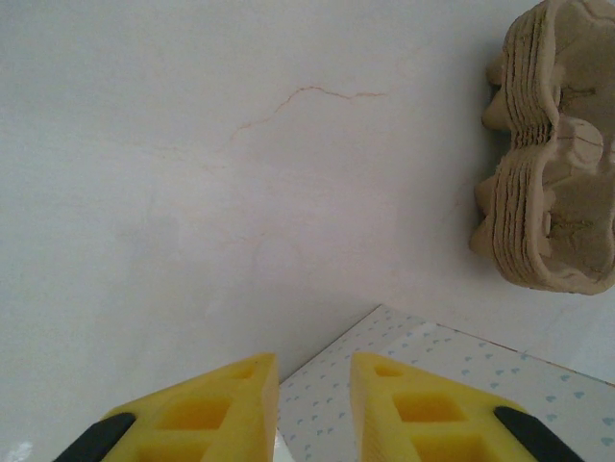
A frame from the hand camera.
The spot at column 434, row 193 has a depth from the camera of 0.306 meters.
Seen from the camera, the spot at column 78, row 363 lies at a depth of 0.210 meters.
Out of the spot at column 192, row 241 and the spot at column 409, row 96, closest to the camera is the spot at column 192, row 241.
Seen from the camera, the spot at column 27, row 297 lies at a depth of 0.202 meters.
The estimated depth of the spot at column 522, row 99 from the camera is 0.267 meters.
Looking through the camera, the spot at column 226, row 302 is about 0.242 meters away.
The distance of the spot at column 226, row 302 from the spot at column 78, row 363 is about 0.088 meters.
